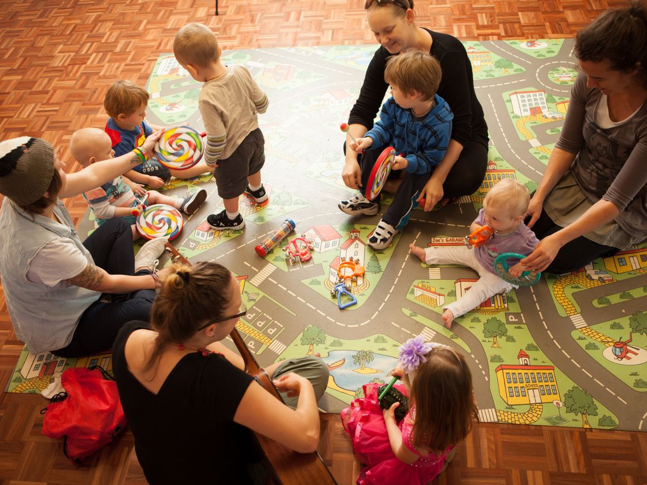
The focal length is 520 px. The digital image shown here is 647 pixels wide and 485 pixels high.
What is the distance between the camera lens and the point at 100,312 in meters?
2.33

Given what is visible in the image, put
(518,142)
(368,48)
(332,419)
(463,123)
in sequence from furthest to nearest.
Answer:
1. (368,48)
2. (518,142)
3. (463,123)
4. (332,419)

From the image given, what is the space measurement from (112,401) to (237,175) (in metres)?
1.26

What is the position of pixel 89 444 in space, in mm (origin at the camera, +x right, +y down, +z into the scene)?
(-970, 838, 2149)

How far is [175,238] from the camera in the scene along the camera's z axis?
2.99 m

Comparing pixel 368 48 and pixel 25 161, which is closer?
pixel 25 161

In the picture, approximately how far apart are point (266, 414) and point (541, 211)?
1.81 meters

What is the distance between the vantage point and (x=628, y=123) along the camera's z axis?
221 centimetres

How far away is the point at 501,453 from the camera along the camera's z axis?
6.85 feet

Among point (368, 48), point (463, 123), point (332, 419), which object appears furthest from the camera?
point (368, 48)

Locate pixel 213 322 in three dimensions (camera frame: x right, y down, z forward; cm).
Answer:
(-33, 24, 155)

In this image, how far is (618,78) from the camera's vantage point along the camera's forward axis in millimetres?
2057

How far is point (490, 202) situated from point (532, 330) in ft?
2.08

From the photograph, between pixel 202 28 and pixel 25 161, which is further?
pixel 202 28

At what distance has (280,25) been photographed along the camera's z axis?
4361mm

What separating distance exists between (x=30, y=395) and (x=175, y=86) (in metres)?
2.43

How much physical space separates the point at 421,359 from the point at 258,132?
5.25ft

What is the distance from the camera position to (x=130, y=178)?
316 cm

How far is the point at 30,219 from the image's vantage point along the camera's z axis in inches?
78.0

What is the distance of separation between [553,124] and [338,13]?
2.05 metres

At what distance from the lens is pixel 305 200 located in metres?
3.11

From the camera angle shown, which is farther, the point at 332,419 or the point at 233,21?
the point at 233,21

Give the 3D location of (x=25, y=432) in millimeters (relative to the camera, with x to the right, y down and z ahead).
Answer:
(-1318, 843, 2284)
